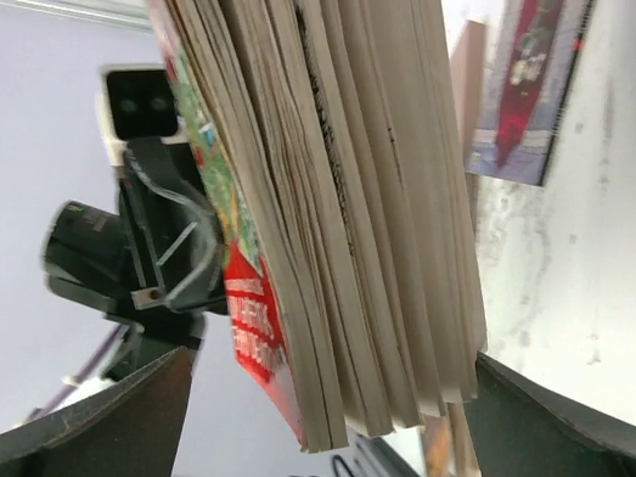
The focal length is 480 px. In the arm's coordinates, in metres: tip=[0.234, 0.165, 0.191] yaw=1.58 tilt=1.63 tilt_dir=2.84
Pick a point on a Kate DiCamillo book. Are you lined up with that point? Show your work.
Kate DiCamillo book: pixel (542, 31)
Where the gripper would land if it went straight down: (324, 359)
Offset right in the picture ≈ 0.108 m
Offset up in the picture ≈ 0.314 m
Picture right, in the arm's axes = (cos(yaw), sin(yaw)) = (cos(1.58), sin(1.58)) = (-0.009, 1.000)
Picture up, in the arm's axes = (-sin(yaw), cos(yaw)) = (-1.000, -0.009)
Move = offset right × picture right + offset up × picture up = 0.108 × (-0.009, 1.000) + 0.314 × (-1.000, -0.009) = (-0.315, 0.105) m
New position = tip + move = (0.234, 0.165) + (-0.315, 0.105) = (-0.081, 0.270) m
Distance to move = √((-0.315)² + 0.105²) = 0.332 m
Lined up (within 0.02 m)? 0.332 ≥ 0.02, so no
